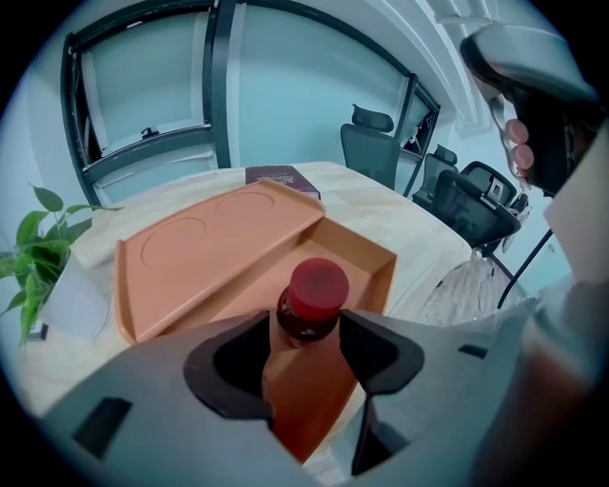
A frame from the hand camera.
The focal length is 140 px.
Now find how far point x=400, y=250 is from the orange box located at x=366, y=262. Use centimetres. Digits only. 12.0
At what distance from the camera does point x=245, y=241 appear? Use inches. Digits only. 5.6
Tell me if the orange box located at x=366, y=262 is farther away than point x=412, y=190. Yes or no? No.
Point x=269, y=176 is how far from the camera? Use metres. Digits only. 0.355
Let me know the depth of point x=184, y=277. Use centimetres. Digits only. 10.1
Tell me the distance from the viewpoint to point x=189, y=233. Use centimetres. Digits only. 13.8
